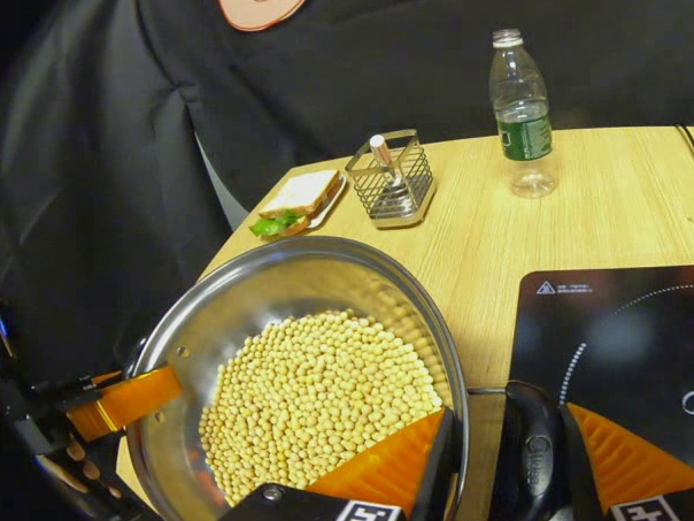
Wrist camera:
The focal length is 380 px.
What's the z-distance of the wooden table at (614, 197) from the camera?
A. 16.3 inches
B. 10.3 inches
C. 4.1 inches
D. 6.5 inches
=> B. 10.3 inches
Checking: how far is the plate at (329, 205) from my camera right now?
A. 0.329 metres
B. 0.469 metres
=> B. 0.469 metres
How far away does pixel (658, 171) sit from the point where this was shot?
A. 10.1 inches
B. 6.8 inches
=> A. 10.1 inches
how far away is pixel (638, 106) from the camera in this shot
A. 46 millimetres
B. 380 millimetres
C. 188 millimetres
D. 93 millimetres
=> B. 380 millimetres
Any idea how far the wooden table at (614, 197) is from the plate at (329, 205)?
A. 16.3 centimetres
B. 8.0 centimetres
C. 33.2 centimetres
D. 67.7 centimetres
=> C. 33.2 centimetres
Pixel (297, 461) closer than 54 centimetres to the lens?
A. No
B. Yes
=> B. Yes
